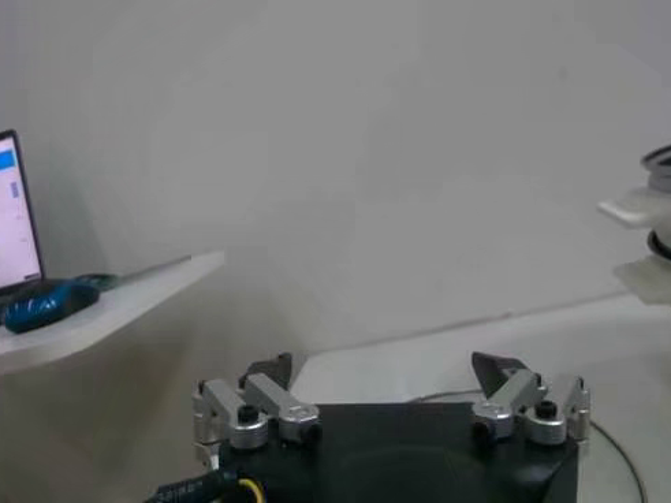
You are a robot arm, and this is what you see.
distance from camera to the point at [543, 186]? 627 mm.
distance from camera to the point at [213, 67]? 695 mm.
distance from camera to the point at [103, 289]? 551 mm.
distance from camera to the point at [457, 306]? 685 mm.
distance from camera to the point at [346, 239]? 702 mm.
